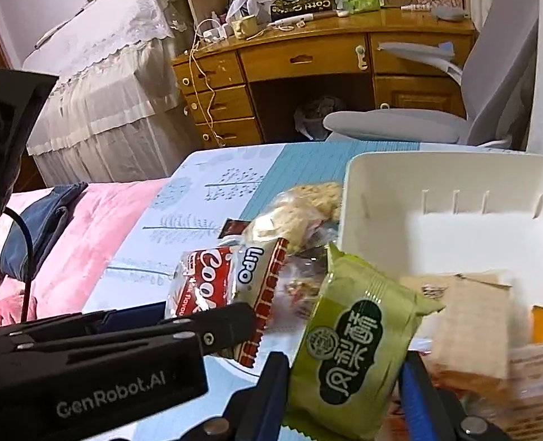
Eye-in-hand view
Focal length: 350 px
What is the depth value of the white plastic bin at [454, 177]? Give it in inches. 13.6 inches.
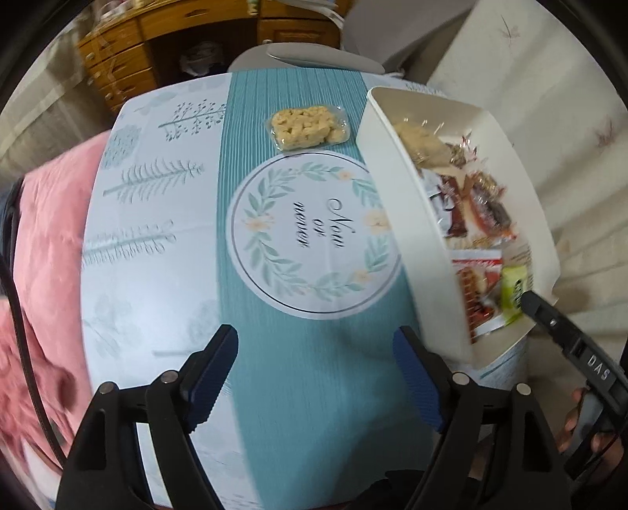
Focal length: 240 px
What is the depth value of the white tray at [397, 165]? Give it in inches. 8.3 inches.
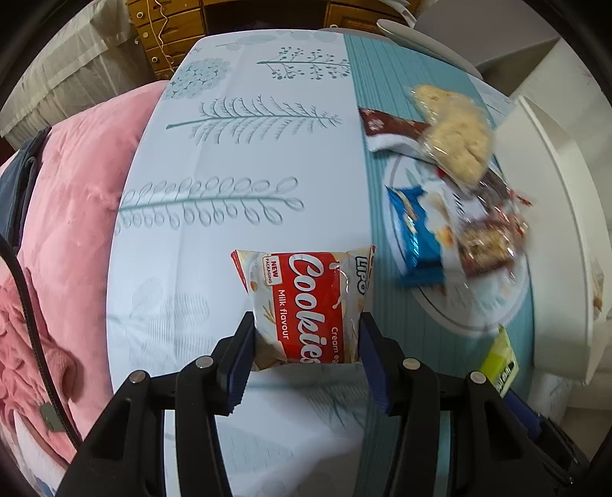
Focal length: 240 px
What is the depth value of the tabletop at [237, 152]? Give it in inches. 6.6 inches.
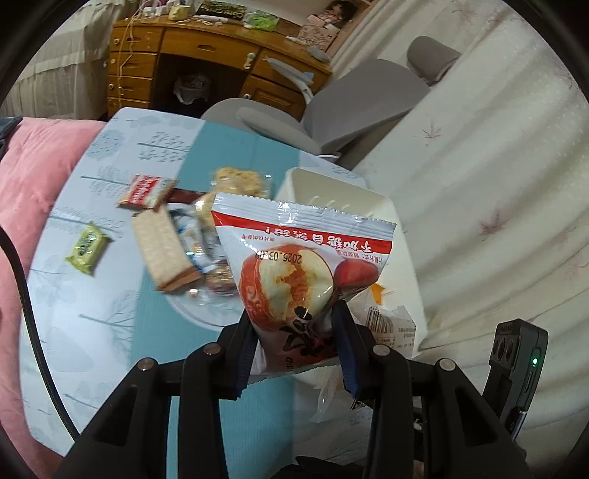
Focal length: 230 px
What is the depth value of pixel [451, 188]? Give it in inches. 13.8 inches.
